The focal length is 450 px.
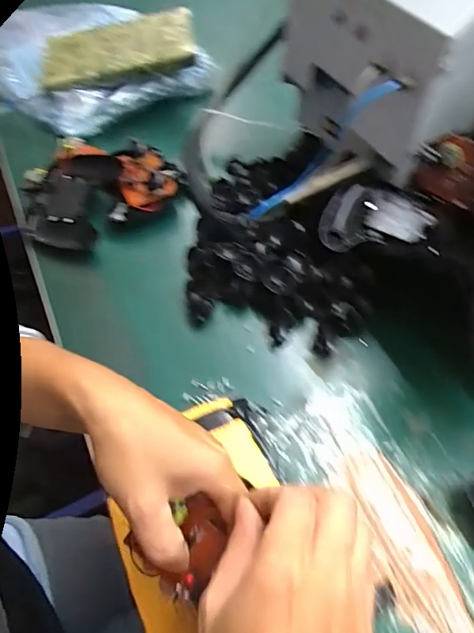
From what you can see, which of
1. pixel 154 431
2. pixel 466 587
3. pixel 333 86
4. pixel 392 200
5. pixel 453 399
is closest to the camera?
pixel 154 431

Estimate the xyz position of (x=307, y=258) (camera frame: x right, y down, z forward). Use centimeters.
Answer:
(7.2, -6.0, 45.9)

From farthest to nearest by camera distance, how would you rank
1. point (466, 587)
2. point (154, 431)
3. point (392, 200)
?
point (392, 200) → point (466, 587) → point (154, 431)

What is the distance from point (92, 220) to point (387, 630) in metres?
0.443

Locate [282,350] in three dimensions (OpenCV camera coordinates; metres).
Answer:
(0.044, 0.032, 0.430)

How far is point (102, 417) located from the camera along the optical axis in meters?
0.247

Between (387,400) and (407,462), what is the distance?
54 millimetres

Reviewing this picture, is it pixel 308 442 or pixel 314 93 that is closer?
pixel 308 442

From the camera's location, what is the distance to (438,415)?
1.286ft

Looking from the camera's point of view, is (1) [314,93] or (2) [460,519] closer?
(2) [460,519]

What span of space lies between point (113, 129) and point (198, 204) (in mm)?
193

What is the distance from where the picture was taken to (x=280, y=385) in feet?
1.320

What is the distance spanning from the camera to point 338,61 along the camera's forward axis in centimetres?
47.9

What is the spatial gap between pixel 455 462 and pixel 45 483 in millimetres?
608

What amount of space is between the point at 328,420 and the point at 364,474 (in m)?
0.051

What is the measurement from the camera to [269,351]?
1.409 ft

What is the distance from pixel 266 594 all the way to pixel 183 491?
77 millimetres

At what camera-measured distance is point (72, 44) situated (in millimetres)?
621

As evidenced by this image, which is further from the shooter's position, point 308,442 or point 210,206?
point 210,206

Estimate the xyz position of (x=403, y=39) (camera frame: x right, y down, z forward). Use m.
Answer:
(0.147, -0.243, 0.395)

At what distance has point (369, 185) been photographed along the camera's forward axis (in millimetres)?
464

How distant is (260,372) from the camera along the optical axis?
1.352ft

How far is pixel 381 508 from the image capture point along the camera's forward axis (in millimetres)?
351
